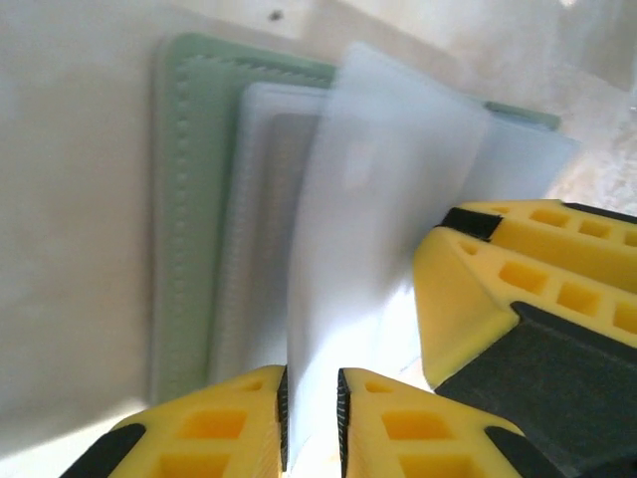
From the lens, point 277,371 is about eight centimetres away.
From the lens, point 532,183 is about sixteen centimetres away.
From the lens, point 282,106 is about seven centimetres away.
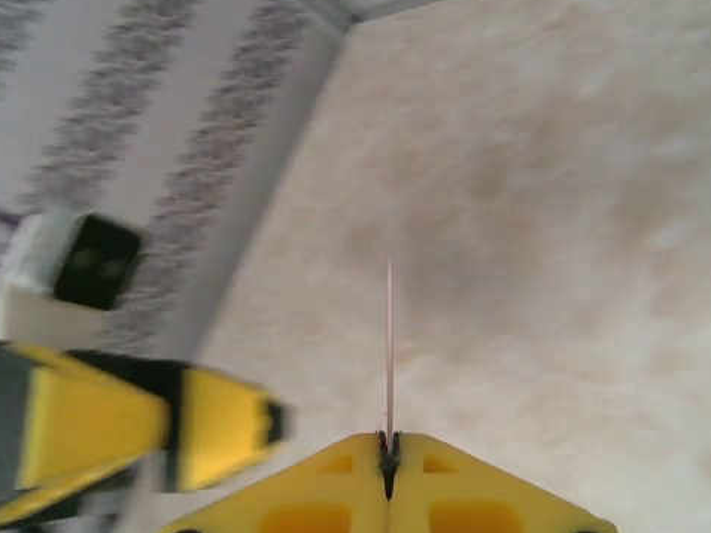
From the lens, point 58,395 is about eighteen centimetres away.
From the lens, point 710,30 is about thirty-four centimetres away.
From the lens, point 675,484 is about twenty-seven centimetres away.
